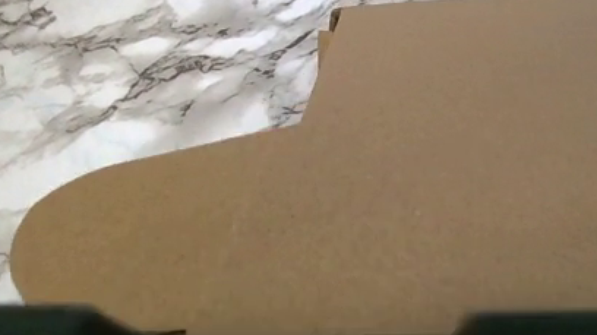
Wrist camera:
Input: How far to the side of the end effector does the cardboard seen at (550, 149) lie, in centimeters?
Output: Right 3.7 cm
